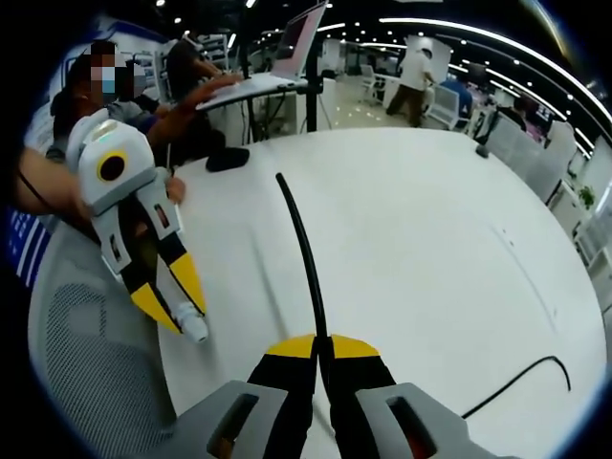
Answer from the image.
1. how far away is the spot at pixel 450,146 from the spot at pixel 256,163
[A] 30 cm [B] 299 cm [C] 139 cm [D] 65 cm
D
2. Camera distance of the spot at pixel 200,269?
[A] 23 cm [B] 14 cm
A
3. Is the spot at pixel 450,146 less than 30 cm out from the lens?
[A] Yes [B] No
B
